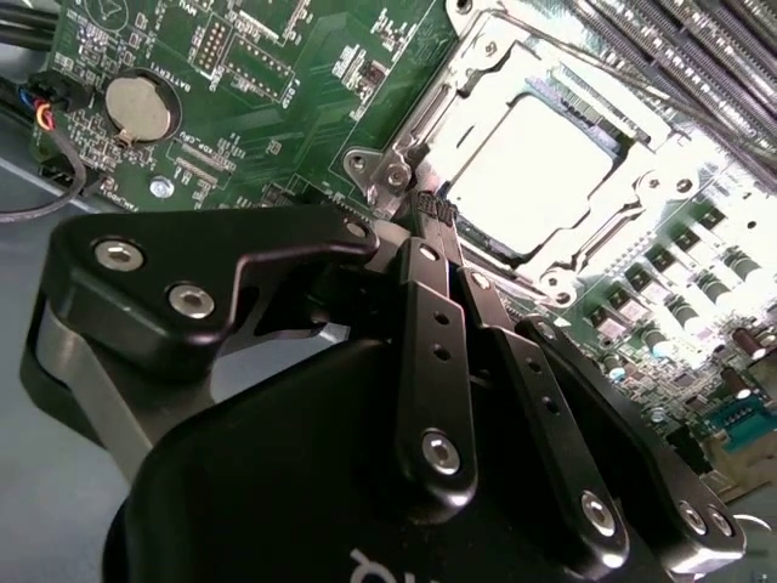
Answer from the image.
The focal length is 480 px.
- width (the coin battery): 2.2 cm
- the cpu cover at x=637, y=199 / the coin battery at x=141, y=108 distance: 16.2 cm
